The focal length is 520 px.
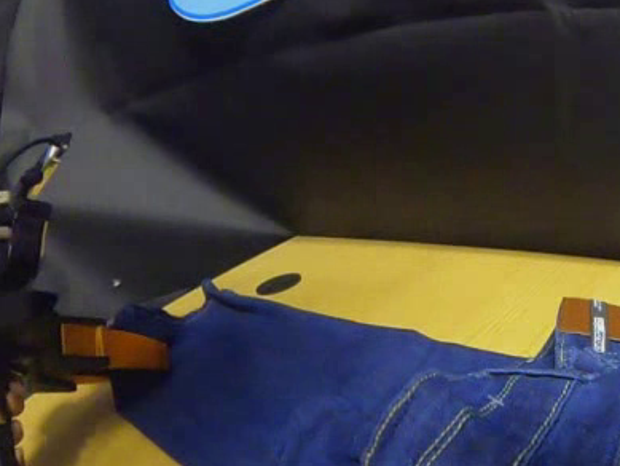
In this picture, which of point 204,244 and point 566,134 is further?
point 204,244

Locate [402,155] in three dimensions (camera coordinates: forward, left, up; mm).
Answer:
(536, -92, 92)

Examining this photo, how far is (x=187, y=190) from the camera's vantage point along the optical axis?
3.036 ft

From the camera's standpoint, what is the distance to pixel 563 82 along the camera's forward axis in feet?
1.180

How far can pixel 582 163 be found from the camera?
1.275 feet

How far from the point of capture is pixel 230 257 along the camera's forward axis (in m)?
0.951

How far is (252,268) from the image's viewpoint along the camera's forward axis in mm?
724

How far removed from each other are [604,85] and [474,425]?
31.2cm

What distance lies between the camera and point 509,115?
41.6cm

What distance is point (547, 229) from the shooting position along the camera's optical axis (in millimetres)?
459

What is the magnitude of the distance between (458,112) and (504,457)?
0.370 metres

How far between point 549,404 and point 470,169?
34.5 centimetres

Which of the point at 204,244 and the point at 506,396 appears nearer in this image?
the point at 506,396

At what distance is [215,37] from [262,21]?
0.098 meters

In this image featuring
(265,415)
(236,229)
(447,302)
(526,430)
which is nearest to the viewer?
(526,430)

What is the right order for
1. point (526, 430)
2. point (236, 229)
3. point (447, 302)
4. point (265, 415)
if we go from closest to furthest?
1. point (526, 430)
2. point (265, 415)
3. point (447, 302)
4. point (236, 229)

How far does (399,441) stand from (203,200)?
0.776 m

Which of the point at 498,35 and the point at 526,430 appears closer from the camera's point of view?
the point at 526,430

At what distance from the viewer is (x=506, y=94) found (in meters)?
0.404

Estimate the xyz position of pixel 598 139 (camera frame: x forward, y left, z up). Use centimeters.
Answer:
(36.5, -22.2, 9.6)

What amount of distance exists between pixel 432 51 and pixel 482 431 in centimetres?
37.4

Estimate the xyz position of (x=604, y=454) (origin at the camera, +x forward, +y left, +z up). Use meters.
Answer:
(0.142, -0.100, -0.089)

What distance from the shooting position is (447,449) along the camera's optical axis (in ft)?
0.563
